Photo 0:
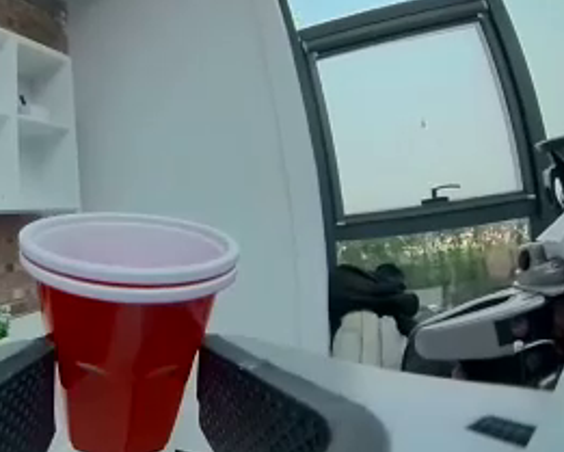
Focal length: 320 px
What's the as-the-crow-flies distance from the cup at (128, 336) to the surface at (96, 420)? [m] Approx. 0.040 meters
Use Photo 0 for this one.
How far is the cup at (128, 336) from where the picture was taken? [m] Approx. 0.079 meters
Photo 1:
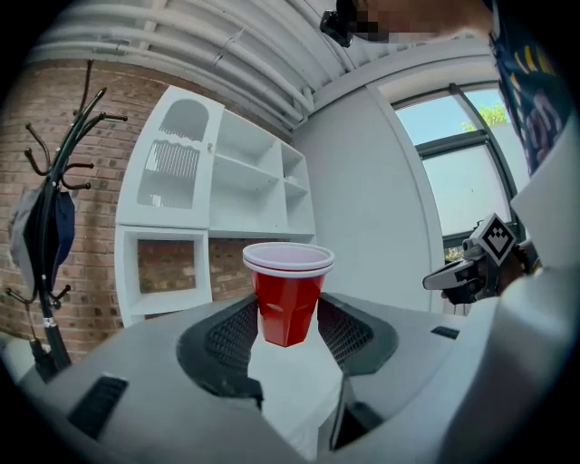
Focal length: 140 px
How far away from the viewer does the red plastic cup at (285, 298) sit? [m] Approx. 0.098 meters
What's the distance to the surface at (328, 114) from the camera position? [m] Approx. 1.247 meters
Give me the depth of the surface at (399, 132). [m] Approx. 0.805 meters
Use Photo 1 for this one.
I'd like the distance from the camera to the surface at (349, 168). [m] Approx. 1.106 meters
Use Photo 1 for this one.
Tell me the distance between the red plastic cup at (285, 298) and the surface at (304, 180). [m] Approx. 1.030 meters
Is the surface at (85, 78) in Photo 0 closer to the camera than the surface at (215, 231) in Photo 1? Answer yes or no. No
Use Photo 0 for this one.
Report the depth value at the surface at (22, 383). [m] Approx. 0.063 meters
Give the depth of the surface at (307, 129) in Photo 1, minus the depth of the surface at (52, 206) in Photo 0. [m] 0.498 meters
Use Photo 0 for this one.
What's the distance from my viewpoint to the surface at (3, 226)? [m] Approx. 0.988 meters
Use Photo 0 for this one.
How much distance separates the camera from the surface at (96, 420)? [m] Approx. 0.088 meters
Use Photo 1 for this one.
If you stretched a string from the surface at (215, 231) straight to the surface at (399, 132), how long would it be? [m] Approx. 1.471 meters
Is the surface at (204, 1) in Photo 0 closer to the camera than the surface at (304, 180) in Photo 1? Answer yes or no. No
